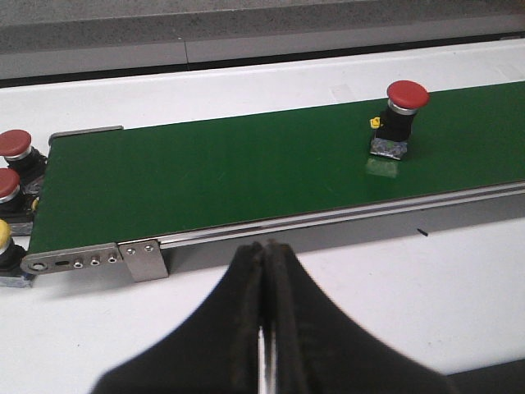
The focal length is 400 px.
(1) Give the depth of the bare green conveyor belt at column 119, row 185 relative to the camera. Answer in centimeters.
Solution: 39.6 cm.
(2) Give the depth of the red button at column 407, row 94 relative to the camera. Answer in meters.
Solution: 0.373 m.
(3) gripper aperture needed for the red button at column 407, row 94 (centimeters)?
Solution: 3.7 cm.
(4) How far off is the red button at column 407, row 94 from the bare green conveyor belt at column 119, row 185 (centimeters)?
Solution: 28.7 cm.
